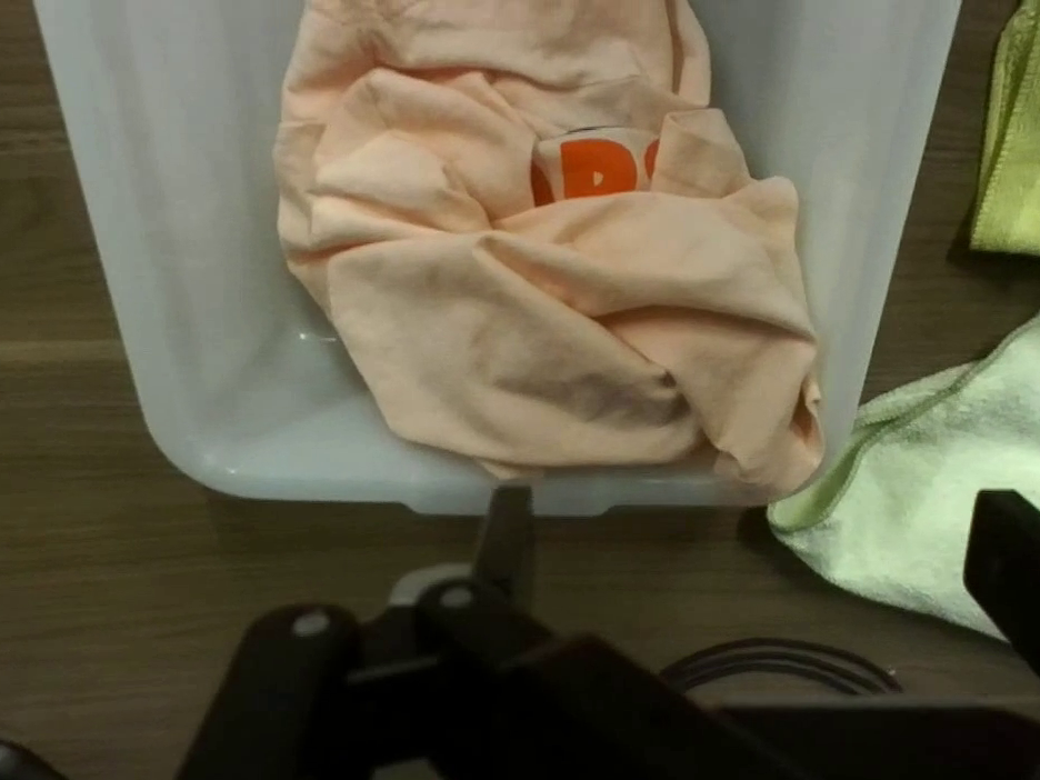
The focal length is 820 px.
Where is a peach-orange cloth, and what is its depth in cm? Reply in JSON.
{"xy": [555, 285], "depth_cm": 28.8}
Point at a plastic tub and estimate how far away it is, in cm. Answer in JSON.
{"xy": [169, 65], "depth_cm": 28.5}
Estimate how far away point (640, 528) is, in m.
0.470
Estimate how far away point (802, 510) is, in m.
0.434
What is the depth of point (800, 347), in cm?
30.4
